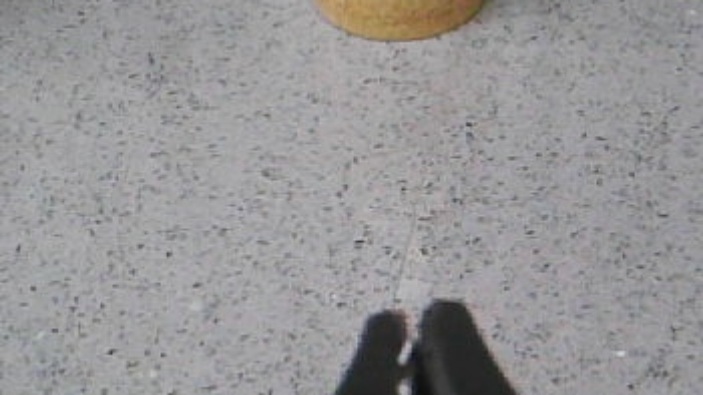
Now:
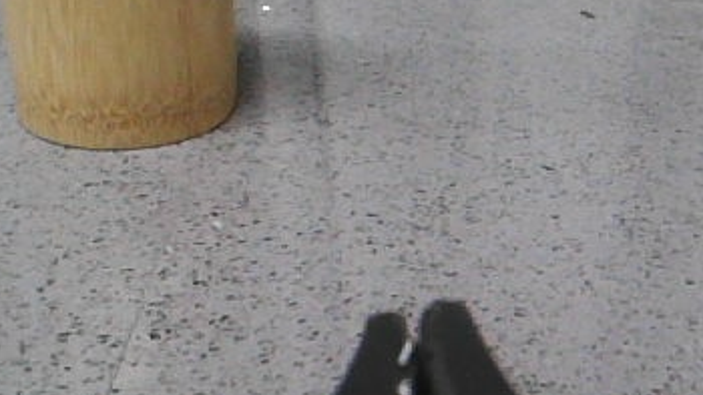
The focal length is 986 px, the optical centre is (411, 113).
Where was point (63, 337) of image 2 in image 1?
[358, 245]
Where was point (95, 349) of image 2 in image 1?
[382, 260]
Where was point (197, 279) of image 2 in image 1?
[455, 197]
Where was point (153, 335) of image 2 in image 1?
[423, 251]
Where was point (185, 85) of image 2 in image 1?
out of view
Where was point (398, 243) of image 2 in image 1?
[621, 175]
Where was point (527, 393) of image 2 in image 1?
out of view
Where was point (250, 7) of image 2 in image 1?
out of view
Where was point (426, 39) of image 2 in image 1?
out of view
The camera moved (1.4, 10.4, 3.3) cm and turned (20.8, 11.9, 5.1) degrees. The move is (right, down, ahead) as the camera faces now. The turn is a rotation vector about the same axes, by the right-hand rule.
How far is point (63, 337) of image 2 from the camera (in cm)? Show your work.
Same point in image 1: (358, 245)
Lens distortion: small
With the camera's turn undone = (358, 245) rotated by (-20.8, -11.9, -5.1) degrees = (156, 675)
Shift in y = 675 − 337 = 338 px
Pixels from centre = 675 − 113 = 562 px
Depth = (focal length × move down − pixels from centre × move ahead) / shift = (986 × 10.4 − 562 × 3.3) / 338 = (10254.4 − 1854.6) / 338 = 8399.8 / 338 = 24.9 cm
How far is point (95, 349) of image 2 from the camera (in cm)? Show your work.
Same point in image 1: (382, 260)
Lens distortion: small
With the camera's turn undone = (382, 260) rotated by (-20.8, -11.9, -5.1) degrees = (186, 690)
Shift in y = 690 − 349 = 341 px
Pixels from centre = 690 − 113 = 577 px
Depth = (focal length × move down − pixels from centre × move ahead) / shift = (986 × 10.4 − 577 × 3.3) / 341 = (10254.4 − 1904.1) / 341 = 8350.3 / 341 = 24.5 cm
